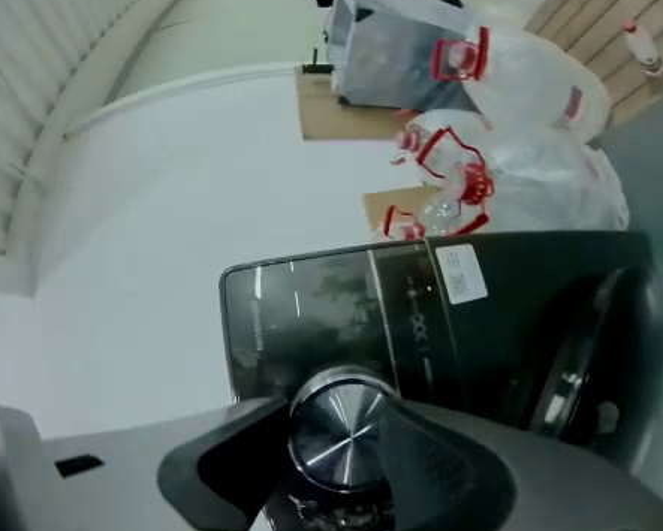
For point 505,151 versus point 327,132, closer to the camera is point 505,151.
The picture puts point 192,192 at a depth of 36.1 in.
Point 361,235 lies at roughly 37.5 in from the camera.
